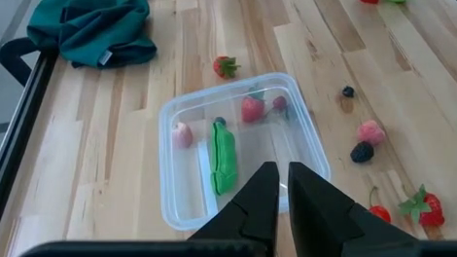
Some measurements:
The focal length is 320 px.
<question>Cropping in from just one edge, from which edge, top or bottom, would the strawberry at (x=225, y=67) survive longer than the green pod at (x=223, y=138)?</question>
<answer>bottom</answer>
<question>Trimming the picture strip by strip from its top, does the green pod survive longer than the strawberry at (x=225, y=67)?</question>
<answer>yes</answer>
